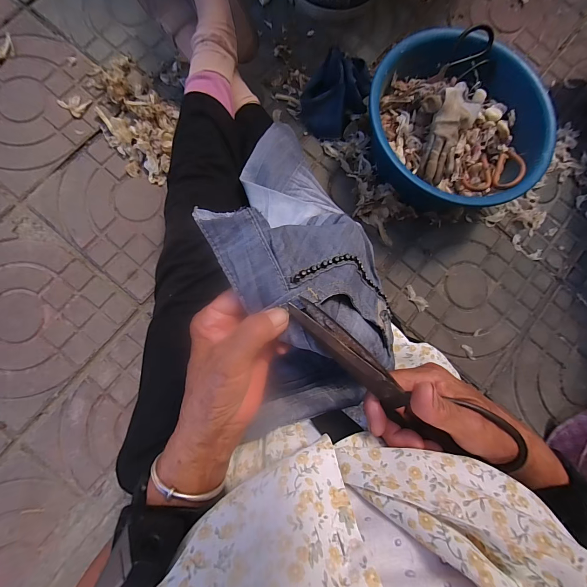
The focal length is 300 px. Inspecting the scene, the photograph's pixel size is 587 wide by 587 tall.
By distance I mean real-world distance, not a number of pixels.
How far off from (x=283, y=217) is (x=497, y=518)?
364mm

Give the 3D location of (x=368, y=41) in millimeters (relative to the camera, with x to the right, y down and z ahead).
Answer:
(171, -571, 684)

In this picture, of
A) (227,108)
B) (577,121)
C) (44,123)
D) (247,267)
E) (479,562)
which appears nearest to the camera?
(479,562)

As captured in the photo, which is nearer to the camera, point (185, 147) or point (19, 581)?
point (185, 147)

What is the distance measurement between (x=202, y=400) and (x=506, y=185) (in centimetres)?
59.9

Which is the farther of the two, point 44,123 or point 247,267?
point 44,123

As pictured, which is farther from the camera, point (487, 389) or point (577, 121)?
point (577, 121)

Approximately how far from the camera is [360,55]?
0.68 meters

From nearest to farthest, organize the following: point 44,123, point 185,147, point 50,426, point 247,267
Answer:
1. point 247,267
2. point 185,147
3. point 50,426
4. point 44,123

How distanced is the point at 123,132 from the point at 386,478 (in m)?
0.71

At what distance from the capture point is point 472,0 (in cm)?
71.2

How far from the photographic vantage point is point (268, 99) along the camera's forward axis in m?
0.65

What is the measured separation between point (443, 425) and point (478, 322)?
0.49 metres

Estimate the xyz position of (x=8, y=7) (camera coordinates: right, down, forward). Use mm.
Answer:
(-592, -595, 628)

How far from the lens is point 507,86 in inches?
22.68

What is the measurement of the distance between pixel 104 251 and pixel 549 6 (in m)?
1.15

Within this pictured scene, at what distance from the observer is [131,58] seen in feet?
2.08

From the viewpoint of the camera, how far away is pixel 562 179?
0.66 meters

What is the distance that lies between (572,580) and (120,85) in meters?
0.84

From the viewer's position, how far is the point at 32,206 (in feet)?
1.93

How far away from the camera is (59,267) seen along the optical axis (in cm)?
57.5

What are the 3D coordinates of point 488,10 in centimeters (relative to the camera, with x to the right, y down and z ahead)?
(46.0, -66.8, 71.1)

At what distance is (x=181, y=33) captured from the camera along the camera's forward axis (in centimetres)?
52.1
